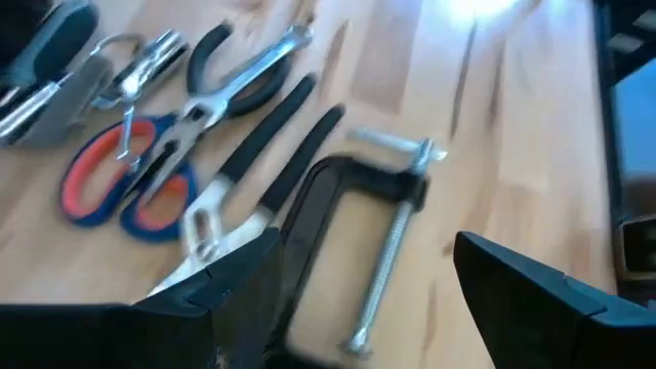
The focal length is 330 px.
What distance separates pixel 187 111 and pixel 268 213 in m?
0.083

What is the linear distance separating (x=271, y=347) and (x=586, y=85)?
350mm

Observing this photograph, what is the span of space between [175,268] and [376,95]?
19.0 centimetres

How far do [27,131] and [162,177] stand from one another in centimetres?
8.3

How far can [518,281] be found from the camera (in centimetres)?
7.3

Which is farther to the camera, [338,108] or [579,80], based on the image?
[579,80]

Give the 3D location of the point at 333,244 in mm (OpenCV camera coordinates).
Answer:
(2, 37, 216)

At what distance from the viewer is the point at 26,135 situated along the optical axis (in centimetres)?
19.2

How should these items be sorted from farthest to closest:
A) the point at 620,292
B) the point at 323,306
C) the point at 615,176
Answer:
the point at 615,176, the point at 620,292, the point at 323,306

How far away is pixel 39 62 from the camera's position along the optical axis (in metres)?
0.211

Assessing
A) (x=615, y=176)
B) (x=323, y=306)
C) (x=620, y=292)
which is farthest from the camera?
(x=615, y=176)

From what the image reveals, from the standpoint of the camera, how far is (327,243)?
21.6 cm

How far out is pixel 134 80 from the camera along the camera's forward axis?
0.726 ft

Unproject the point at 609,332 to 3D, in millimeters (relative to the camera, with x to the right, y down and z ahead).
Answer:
(44, 23, 52)

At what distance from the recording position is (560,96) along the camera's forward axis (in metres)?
0.296

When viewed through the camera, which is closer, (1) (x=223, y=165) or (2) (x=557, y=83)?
(1) (x=223, y=165)

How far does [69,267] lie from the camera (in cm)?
18.9

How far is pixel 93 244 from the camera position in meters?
0.195

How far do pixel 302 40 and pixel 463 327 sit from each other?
0.797 feet

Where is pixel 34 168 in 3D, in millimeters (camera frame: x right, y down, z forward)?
(-185, -12, 205)

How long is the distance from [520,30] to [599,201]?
17.8 centimetres

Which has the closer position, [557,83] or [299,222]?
[299,222]

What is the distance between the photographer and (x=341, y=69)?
270 millimetres
